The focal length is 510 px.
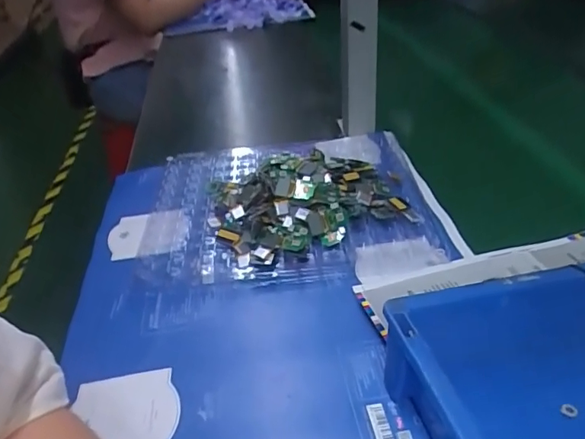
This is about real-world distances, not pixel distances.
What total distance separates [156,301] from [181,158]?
261mm

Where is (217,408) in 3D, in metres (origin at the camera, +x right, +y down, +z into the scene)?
(-0.054, 0.135, 0.363)

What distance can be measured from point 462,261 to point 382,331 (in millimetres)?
125

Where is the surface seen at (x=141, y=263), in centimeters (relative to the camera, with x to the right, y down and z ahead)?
(-14.8, 4.3, 49.9)

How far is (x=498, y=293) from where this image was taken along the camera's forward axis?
1.135 feet

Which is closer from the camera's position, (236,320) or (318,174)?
(236,320)

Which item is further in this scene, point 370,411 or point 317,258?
point 317,258

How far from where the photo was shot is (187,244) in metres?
0.511

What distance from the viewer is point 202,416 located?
14.14 inches

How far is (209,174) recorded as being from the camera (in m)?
0.643

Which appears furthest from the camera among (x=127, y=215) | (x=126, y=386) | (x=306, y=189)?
(x=127, y=215)

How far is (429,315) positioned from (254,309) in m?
0.167

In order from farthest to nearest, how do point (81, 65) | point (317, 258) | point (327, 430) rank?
point (81, 65)
point (317, 258)
point (327, 430)

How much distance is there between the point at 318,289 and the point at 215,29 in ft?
3.897

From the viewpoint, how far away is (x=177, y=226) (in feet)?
1.760

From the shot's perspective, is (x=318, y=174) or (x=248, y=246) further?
(x=318, y=174)

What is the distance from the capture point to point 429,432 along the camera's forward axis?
1.090ft

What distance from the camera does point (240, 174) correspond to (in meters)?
0.626

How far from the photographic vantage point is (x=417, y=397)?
34.4 centimetres

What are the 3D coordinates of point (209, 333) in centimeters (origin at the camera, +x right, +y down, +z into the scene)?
(-6.9, 9.5, 42.3)

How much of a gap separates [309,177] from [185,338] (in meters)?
0.210

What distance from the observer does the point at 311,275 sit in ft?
1.513

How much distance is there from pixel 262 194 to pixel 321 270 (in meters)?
0.122
